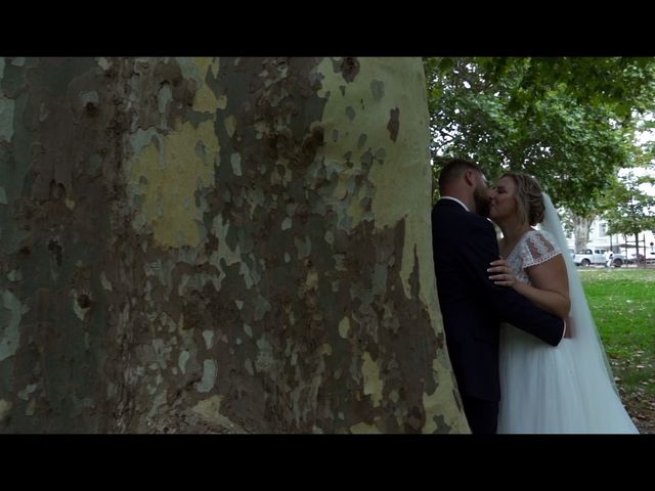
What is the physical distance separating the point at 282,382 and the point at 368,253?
22.5 inches

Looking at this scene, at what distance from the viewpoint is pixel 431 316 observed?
2.61 m

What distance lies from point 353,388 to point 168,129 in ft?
3.90

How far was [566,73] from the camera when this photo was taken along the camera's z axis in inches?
306

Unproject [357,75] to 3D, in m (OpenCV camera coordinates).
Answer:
(0.11, -0.63, 2.47)

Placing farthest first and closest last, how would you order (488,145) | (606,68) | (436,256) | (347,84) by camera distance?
(488,145) > (606,68) > (436,256) > (347,84)

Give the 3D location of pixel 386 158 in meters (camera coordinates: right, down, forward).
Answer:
(0.22, -0.33, 2.53)

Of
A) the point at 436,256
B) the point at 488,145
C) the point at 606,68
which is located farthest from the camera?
the point at 488,145

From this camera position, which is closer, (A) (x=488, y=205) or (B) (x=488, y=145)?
(A) (x=488, y=205)

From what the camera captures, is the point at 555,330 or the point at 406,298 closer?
the point at 406,298

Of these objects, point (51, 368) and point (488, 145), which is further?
point (488, 145)

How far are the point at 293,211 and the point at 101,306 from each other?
886mm

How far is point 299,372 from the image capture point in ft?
8.11

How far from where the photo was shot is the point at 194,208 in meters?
2.51

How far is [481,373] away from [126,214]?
1.87 m

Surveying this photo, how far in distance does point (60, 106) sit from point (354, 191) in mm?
1283

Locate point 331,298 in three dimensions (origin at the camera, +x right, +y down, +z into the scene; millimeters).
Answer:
(13, 194, 2473)

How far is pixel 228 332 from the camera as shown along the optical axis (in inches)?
97.9

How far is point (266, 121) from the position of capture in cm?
245

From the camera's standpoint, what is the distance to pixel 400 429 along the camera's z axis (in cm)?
248

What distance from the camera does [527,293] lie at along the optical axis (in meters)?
3.58

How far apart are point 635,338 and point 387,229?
10.2m

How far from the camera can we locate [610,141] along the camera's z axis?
1395cm
